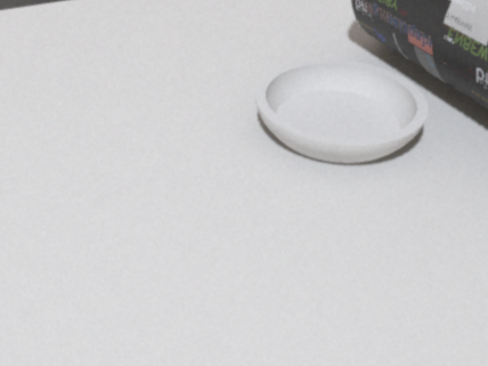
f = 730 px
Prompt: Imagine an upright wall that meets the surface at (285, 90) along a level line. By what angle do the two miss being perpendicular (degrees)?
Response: About 57 degrees

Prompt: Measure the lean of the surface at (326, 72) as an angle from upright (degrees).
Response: About 21 degrees

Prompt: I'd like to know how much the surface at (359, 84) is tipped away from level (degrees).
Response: About 57 degrees

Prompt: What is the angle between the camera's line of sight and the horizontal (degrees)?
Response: About 36 degrees

